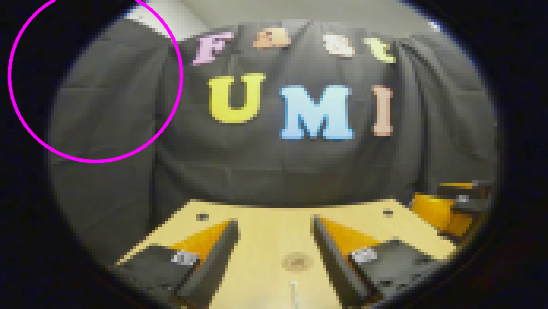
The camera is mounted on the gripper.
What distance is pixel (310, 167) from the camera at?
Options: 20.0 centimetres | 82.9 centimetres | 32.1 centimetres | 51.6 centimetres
82.9 centimetres
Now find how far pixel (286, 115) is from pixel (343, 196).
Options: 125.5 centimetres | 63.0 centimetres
63.0 centimetres
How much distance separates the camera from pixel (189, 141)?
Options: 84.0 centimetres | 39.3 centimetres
84.0 centimetres
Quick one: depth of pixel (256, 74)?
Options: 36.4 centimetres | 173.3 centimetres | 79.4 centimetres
79.4 centimetres
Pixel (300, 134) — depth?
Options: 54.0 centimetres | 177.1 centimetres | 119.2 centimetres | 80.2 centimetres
80.2 centimetres
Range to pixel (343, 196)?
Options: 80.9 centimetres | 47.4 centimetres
80.9 centimetres
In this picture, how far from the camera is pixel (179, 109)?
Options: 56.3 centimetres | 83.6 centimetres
83.6 centimetres
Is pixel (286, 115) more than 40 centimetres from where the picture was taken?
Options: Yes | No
Yes
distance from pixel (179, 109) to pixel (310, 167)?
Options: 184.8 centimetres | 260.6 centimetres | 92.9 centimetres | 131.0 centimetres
92.9 centimetres
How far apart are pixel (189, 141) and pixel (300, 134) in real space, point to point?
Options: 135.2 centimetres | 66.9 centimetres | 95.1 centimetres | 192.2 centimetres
66.9 centimetres
